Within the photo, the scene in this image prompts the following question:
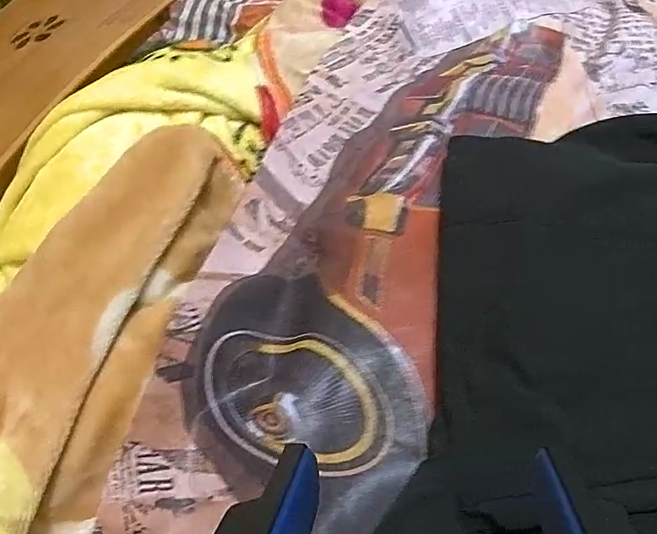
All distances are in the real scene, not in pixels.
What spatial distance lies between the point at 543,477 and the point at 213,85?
0.318m

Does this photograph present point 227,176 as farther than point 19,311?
Yes

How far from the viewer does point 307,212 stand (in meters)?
0.325

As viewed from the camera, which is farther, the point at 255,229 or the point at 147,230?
the point at 255,229

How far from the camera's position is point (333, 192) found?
333 millimetres

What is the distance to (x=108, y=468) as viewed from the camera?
0.213m

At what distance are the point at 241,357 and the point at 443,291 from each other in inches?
4.15

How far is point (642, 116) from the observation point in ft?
0.922

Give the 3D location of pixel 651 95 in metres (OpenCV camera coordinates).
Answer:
(0.242, -0.142, 0.331)

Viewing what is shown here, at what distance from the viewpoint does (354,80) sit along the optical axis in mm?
395

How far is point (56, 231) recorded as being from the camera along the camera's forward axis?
25.0 cm

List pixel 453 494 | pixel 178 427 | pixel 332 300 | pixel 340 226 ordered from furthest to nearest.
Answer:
pixel 340 226
pixel 332 300
pixel 178 427
pixel 453 494

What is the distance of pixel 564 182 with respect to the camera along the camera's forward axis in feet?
0.891

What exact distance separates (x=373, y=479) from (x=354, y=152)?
22.2cm

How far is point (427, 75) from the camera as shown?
400mm

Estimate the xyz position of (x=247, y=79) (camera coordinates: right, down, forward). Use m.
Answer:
(-0.064, -0.140, 0.368)

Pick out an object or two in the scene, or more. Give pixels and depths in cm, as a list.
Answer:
- black zip-up jacket (637, 306): 20.7 cm
- newspaper-and-car print sheet (342, 255): 28.7 cm

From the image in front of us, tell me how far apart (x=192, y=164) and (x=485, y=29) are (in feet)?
0.990
